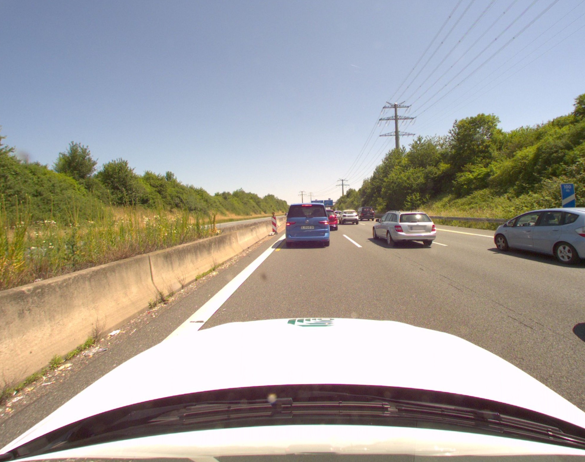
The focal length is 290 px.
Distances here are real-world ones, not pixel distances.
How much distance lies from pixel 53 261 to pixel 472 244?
13.0m

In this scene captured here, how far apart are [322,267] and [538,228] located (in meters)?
6.54

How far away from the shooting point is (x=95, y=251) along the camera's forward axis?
4917mm

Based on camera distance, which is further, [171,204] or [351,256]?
[171,204]

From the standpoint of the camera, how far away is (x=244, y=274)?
7216 mm

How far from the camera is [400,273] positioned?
674cm

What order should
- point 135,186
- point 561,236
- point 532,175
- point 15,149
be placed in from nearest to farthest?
point 561,236, point 532,175, point 15,149, point 135,186

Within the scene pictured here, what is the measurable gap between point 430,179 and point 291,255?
40.2 meters

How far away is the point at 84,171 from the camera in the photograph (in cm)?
3742

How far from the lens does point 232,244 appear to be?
33.8ft

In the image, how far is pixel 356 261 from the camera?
8.47m

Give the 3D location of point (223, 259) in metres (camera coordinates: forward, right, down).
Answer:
(8.73, -2.01, 0.81)

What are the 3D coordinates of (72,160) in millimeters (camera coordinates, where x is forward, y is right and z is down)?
(36641, -27102, -8719)

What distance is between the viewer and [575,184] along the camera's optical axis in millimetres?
16044

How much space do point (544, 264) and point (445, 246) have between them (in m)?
3.81

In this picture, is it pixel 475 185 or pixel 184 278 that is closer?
pixel 184 278

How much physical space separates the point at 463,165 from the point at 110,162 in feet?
169

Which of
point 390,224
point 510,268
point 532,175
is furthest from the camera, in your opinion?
point 532,175

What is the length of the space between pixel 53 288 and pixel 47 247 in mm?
1100

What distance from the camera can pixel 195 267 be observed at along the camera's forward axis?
22.5 ft

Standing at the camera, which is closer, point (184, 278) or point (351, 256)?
point (184, 278)

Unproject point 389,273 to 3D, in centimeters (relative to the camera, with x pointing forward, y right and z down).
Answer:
(673, 230, 98)

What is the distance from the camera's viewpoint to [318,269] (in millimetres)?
7514
